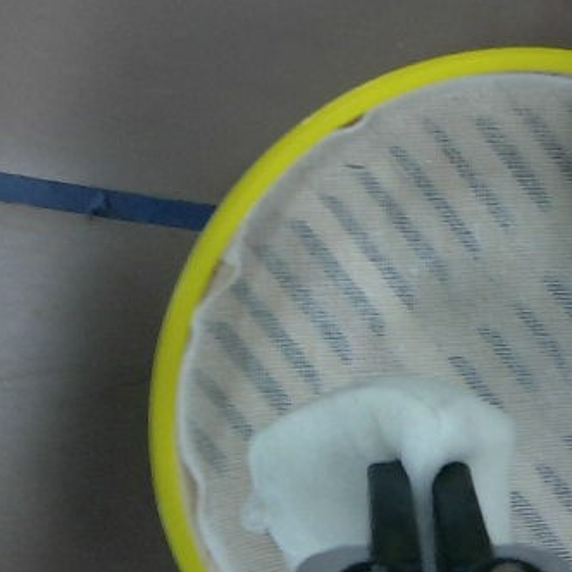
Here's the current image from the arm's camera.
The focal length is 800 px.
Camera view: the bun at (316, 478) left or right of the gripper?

Left

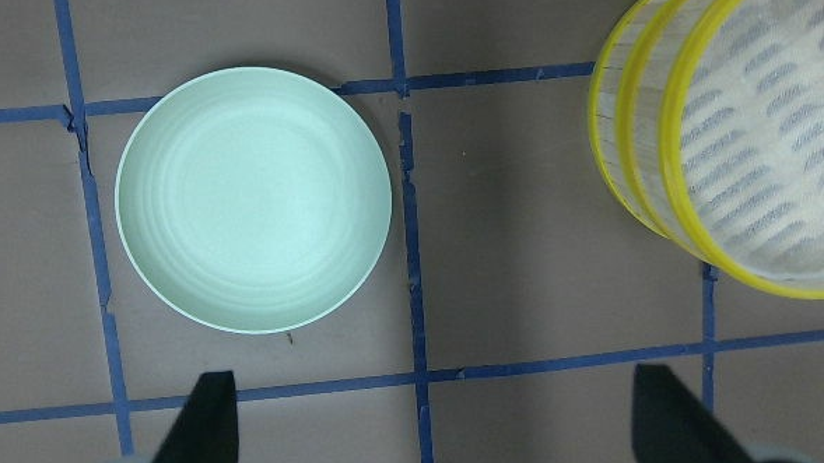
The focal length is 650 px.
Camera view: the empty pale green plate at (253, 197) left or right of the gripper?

Left

